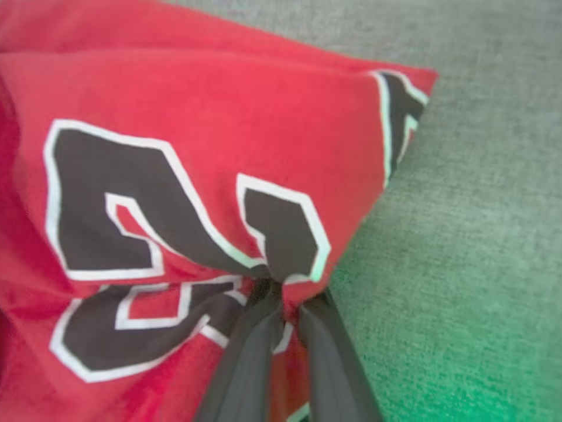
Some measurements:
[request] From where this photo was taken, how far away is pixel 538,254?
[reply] 69 millimetres
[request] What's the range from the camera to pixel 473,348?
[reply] 72 millimetres
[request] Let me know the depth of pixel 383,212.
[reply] 83 millimetres
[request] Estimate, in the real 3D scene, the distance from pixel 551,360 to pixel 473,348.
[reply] 18 millimetres
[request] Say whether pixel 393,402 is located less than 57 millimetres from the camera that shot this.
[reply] No
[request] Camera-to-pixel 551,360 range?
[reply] 65 millimetres
